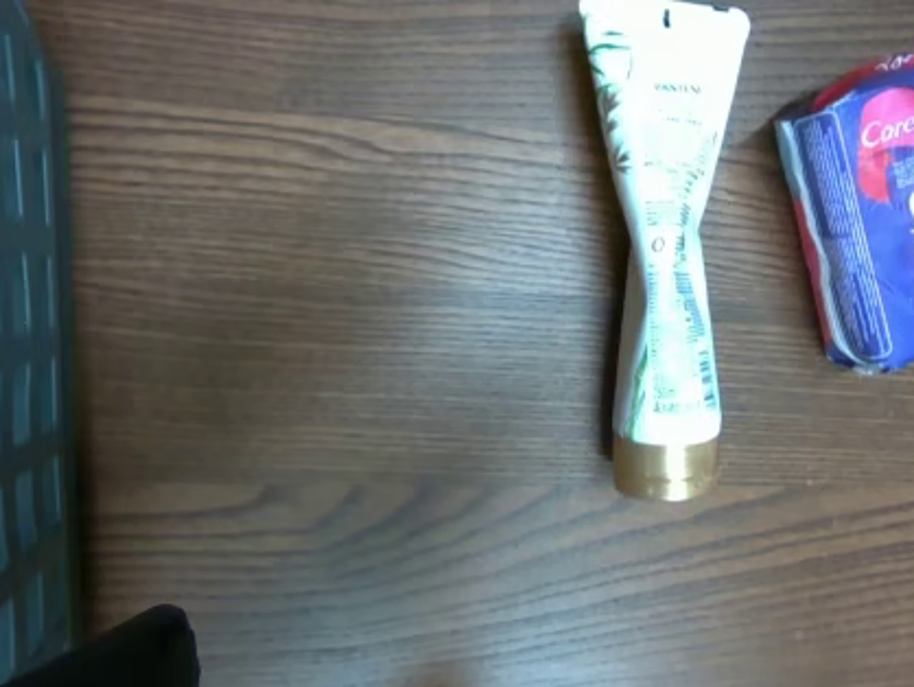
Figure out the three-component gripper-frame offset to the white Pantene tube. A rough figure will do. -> You'd move 2 inches right, 3 inches up and 10 inches forward.
